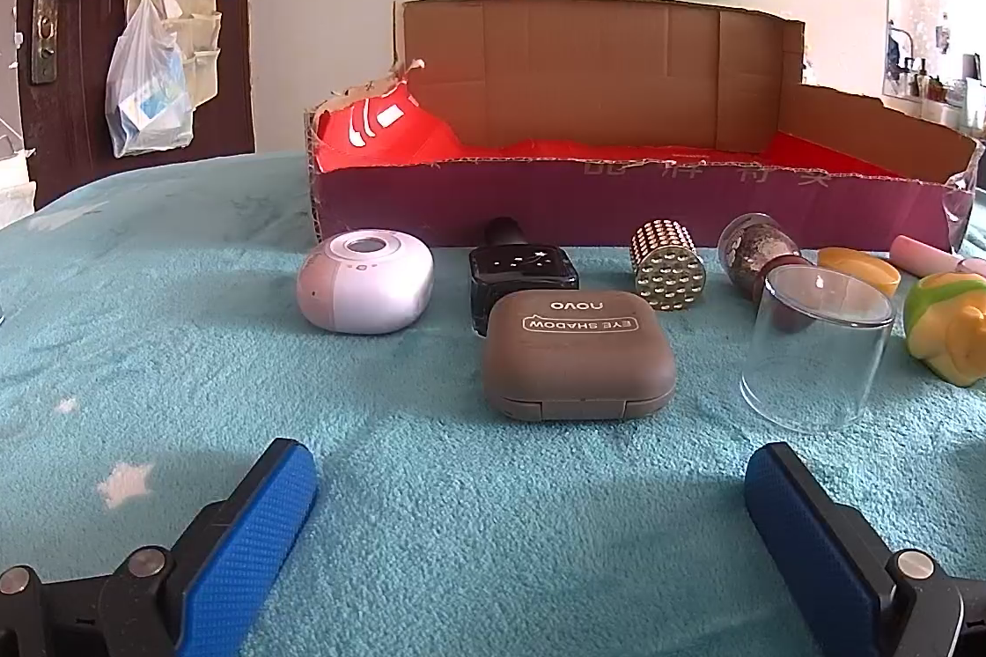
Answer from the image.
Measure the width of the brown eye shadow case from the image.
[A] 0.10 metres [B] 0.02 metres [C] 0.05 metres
C

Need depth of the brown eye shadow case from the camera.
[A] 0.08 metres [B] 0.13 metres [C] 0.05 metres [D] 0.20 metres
B

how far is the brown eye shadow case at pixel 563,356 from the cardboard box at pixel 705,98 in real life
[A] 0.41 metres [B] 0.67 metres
A

